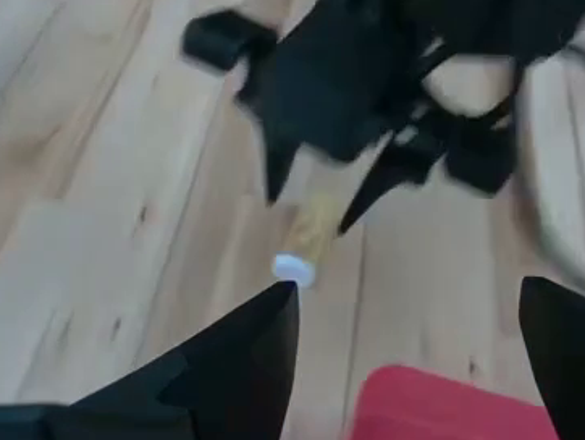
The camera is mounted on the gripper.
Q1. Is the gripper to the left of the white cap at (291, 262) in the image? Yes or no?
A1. no

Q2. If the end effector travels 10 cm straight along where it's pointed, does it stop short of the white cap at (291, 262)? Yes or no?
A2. yes

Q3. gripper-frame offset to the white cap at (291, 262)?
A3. 5.5 cm left, then 9.4 cm down, then 21.5 cm forward

